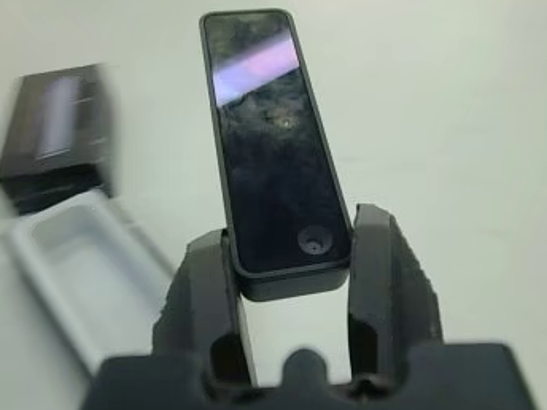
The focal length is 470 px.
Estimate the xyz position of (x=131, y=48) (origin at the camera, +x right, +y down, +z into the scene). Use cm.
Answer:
(-12.0, -13.3, 42.9)

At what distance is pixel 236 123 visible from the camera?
0.125m

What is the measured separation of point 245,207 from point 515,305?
14.8 cm

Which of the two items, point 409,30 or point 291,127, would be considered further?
point 409,30

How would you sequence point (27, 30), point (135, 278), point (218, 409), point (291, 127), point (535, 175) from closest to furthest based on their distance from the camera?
point (218, 409) < point (291, 127) < point (135, 278) < point (535, 175) < point (27, 30)

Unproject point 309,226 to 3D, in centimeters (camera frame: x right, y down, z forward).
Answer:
(0.8, 0.5, 10.8)

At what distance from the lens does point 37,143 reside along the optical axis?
0.279m

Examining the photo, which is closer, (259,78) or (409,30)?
(259,78)

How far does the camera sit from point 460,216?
0.240 meters

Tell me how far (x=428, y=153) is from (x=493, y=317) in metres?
0.118

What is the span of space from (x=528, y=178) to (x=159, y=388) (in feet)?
0.839

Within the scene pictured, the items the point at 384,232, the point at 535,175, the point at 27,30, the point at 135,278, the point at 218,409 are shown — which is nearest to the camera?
the point at 218,409

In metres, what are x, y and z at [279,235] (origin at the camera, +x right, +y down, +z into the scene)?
(0.001, 0.007, 0.107)

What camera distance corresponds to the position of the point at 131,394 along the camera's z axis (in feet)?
0.187

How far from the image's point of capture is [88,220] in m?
0.245

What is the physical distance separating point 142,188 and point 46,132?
6.1 centimetres

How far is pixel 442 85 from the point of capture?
13.25 inches

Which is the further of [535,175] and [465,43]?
[465,43]

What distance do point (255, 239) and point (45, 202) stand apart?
0.660 ft

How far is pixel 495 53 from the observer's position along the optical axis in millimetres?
362

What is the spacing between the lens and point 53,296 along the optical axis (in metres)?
0.198

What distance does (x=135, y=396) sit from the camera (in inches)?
2.24

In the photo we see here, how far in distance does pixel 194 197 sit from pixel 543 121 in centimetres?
22.2
